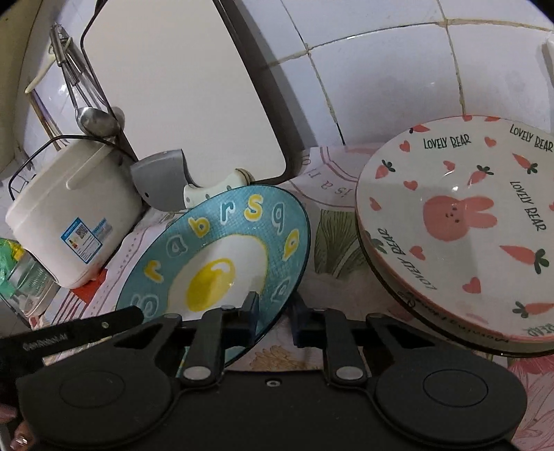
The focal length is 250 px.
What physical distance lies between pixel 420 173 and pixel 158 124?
0.322 m

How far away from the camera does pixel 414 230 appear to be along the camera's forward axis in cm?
14.1

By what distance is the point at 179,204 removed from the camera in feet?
1.191

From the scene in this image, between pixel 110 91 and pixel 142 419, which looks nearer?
pixel 142 419

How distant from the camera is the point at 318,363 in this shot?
0.414ft

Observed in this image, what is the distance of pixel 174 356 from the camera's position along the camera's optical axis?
0.077m

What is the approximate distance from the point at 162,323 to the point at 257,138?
0.225 metres

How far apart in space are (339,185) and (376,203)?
8.5 cm

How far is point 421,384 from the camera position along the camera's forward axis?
0.047 meters

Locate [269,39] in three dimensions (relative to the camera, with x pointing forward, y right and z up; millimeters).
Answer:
(213, -3, 211)

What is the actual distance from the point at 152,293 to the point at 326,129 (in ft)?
0.846

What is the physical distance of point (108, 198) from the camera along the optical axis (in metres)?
0.370

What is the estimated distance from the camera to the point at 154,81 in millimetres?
260

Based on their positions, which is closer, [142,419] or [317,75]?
[142,419]

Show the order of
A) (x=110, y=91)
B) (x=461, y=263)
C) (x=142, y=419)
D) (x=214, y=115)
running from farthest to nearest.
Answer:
(x=110, y=91)
(x=214, y=115)
(x=461, y=263)
(x=142, y=419)

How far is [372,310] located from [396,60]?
0.737ft

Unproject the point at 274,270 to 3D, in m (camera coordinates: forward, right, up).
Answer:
(0.173, 0.001, -0.021)

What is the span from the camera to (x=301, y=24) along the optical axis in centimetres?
18.9

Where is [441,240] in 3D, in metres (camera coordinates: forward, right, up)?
(0.134, 0.103, -0.001)

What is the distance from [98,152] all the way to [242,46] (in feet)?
0.979

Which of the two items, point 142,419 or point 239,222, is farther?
point 239,222

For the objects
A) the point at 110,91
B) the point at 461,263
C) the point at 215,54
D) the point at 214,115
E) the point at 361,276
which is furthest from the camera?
the point at 110,91

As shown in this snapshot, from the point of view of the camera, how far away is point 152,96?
278mm
